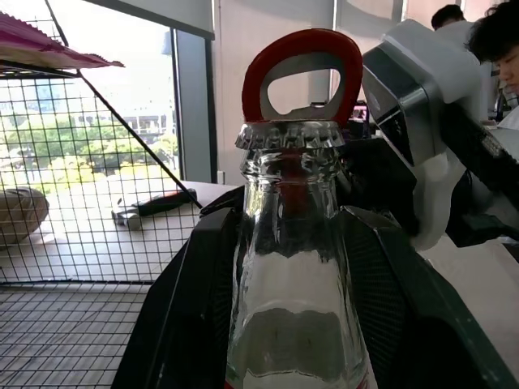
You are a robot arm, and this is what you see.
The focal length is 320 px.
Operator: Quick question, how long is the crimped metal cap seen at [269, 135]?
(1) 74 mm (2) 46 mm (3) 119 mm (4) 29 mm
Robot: (4) 29 mm
